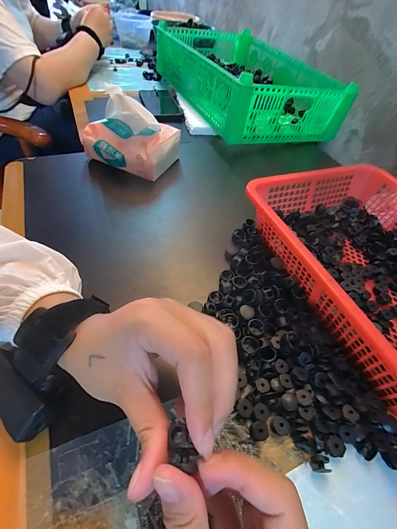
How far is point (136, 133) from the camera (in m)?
0.368
